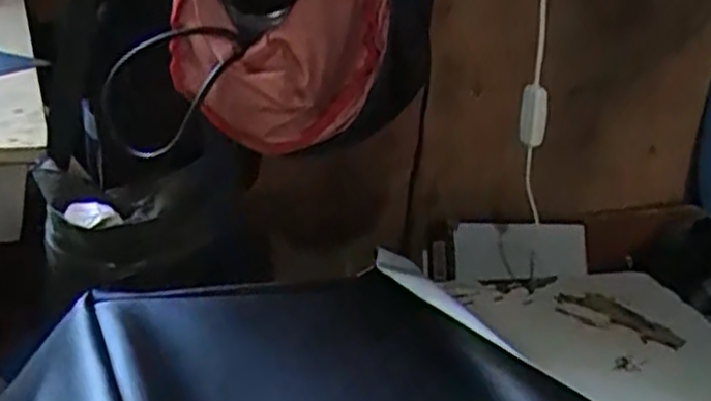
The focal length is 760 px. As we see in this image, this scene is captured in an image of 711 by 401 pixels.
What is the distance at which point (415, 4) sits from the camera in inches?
31.29

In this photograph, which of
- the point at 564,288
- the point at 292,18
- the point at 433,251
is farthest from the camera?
the point at 433,251

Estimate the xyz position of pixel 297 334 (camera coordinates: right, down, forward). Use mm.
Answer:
(-43, 99, 566)

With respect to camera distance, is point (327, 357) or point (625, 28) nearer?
point (327, 357)

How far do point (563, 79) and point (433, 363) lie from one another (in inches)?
24.19

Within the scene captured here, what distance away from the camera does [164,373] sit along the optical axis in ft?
1.577

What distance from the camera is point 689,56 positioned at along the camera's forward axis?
3.725 ft

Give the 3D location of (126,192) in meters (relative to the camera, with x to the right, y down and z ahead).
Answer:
(-0.227, -0.008, 0.761)

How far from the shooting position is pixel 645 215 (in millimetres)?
1239

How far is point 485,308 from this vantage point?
65.0cm

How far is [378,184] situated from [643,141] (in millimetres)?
505

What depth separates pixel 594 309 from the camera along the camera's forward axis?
67.1 centimetres

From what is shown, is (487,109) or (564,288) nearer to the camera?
(564,288)

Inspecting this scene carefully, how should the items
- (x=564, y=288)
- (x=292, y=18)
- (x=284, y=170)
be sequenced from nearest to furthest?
(x=292, y=18), (x=564, y=288), (x=284, y=170)

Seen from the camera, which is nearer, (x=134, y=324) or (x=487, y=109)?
(x=134, y=324)

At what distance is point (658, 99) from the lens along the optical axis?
1.152m

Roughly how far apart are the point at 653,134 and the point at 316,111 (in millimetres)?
742

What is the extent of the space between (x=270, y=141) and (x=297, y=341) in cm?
17.1

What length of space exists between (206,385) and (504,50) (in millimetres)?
654

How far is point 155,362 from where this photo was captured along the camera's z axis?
1.615ft

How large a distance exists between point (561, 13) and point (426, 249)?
1.129ft

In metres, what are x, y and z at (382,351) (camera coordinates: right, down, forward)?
(0.019, 0.108, 0.548)

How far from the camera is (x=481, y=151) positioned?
3.529ft
